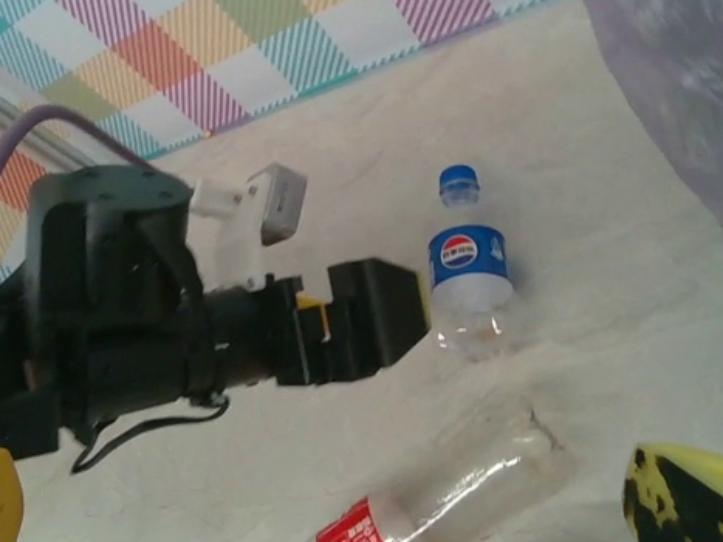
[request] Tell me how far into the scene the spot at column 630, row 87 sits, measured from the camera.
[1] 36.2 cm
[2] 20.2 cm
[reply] 2
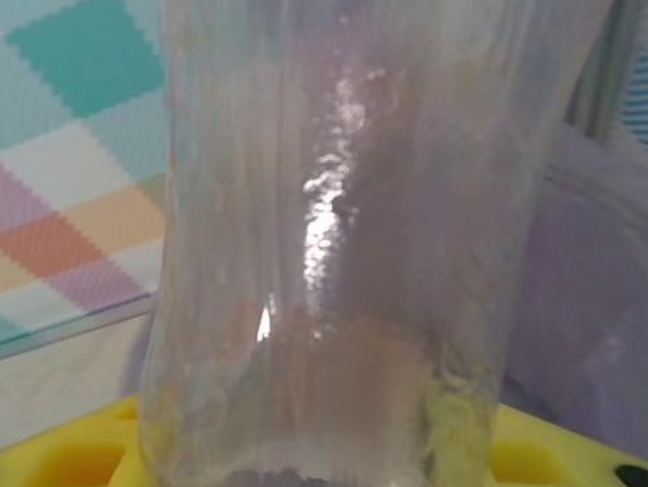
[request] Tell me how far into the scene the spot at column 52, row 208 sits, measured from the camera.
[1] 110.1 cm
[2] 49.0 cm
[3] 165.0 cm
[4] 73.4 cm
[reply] 2
